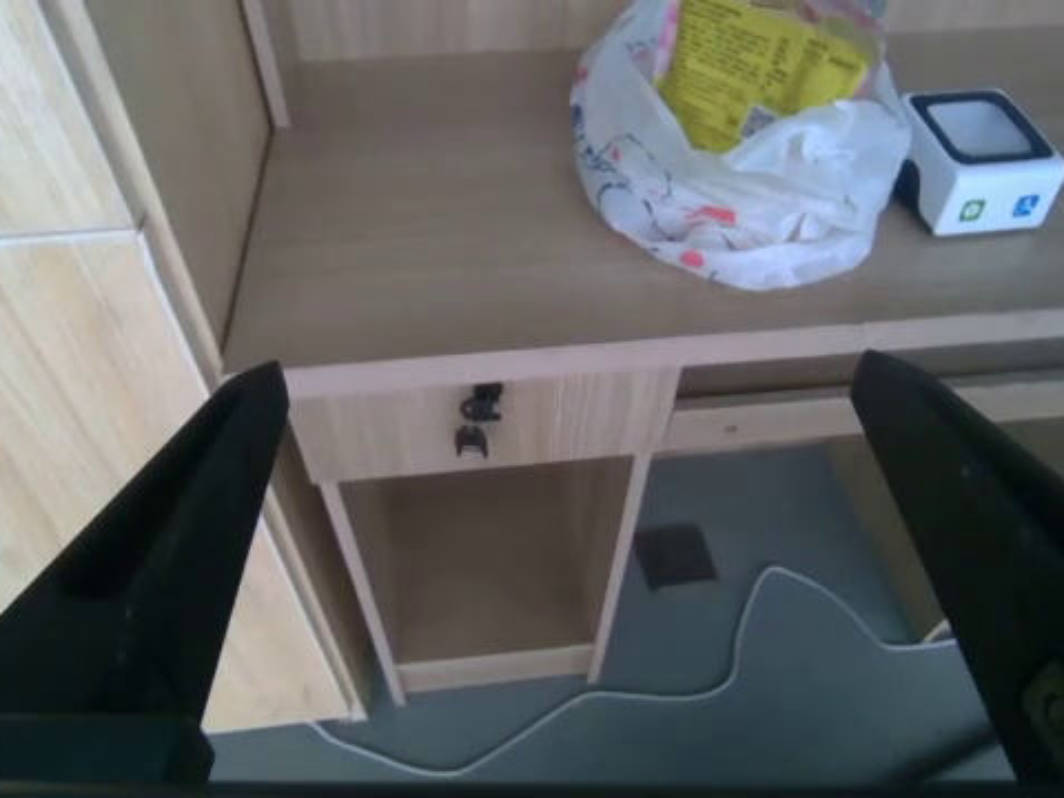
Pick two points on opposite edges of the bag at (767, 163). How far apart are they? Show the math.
Actual span: about 24.6 cm
Edges: (572, 101), (885, 201)
Span in pixels = sqrt((885 - 572)^2 + (201 - 101)^2) = 329 px
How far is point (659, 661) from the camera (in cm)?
106.2
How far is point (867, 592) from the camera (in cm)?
113.3
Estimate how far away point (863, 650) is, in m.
1.080
